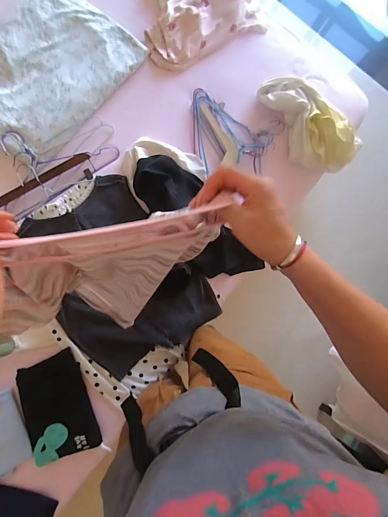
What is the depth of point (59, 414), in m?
0.784
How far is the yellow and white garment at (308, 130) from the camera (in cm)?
91.2
